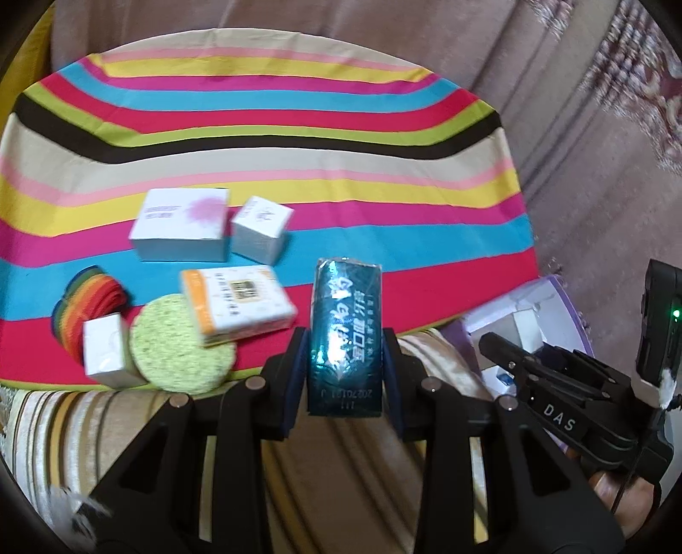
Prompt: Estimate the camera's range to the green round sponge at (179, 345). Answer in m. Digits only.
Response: 0.148

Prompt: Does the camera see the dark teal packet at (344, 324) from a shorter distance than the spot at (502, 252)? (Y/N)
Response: Y

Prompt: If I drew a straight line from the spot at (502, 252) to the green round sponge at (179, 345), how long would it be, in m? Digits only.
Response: 0.436

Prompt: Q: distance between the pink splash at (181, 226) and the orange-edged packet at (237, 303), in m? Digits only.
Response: 0.092

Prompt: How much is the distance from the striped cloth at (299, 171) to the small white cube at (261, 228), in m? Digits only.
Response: 0.157

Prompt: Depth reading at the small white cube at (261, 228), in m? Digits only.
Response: 0.203

